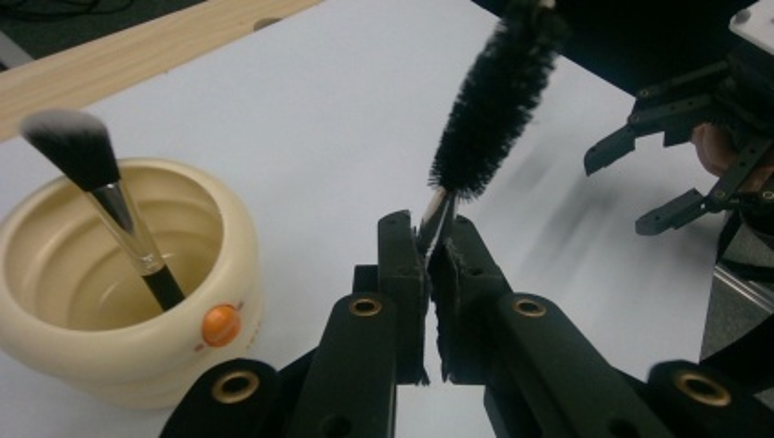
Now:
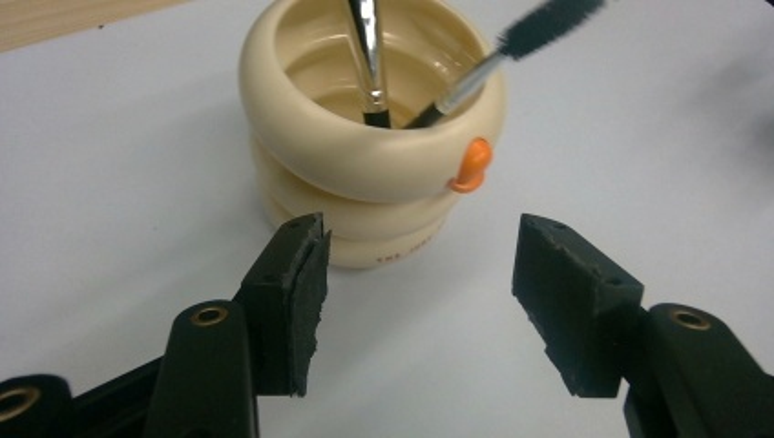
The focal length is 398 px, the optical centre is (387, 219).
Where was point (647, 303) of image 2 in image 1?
hidden
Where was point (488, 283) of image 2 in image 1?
hidden
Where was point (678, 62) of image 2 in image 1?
hidden
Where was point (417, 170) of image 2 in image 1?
[158, 351]
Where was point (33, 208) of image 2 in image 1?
out of view
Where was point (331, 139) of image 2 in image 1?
[66, 347]
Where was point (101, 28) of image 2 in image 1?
out of view
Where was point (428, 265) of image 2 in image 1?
hidden
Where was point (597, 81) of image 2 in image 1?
[412, 154]
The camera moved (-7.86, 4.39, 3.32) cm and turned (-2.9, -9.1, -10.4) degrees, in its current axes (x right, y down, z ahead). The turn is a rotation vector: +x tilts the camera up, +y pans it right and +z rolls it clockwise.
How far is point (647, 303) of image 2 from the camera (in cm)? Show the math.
Same point in image 1: hidden, so can't triangulate
Estimated depth ~ 23.2 cm
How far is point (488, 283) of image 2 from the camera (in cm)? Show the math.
Same point in image 1: hidden, so can't triangulate
Estimated depth ~ 22.0 cm
